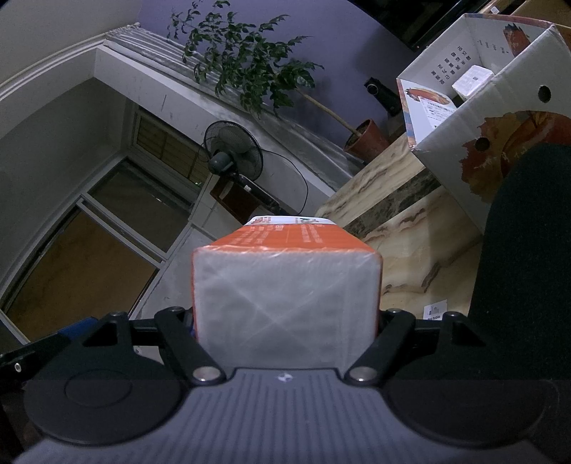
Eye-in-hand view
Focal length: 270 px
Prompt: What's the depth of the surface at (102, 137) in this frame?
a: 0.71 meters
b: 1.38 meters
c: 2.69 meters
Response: c

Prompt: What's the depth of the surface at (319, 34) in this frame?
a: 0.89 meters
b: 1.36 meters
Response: b

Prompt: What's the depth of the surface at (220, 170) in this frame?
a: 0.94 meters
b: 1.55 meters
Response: b

